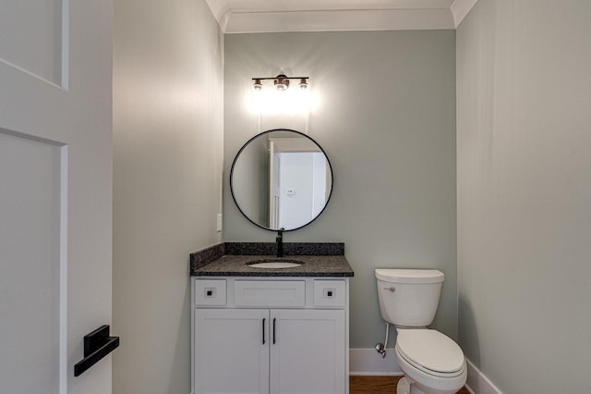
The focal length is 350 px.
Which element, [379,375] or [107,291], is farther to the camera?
[379,375]

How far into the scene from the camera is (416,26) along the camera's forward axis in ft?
8.29

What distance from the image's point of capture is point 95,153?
29.4 inches

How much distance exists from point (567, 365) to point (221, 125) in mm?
2299

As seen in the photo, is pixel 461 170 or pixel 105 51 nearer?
pixel 105 51

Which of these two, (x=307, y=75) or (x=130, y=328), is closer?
(x=130, y=328)

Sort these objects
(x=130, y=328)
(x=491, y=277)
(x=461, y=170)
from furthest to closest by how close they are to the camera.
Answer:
(x=461, y=170), (x=491, y=277), (x=130, y=328)

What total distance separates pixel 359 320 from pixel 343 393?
64 cm

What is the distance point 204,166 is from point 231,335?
39.0 inches

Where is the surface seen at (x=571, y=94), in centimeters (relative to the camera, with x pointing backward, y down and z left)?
(-140, -40, -109)

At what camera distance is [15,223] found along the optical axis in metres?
0.55

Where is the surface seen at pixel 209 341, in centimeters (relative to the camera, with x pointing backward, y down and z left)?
(-195, 80, 48)

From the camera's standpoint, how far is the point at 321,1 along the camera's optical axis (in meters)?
2.41

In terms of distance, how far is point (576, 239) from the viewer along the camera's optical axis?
53.9 inches

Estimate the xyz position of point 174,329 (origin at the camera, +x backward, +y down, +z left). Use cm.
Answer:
(-172, 64, 59)

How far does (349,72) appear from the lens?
2.55 m

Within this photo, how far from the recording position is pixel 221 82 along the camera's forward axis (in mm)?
2539

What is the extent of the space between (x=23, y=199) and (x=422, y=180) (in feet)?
7.79

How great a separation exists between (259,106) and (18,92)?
2.12 m

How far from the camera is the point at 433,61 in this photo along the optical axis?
2.53 meters

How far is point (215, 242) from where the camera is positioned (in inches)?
94.3

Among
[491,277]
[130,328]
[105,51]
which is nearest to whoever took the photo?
[105,51]

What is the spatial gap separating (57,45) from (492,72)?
210cm
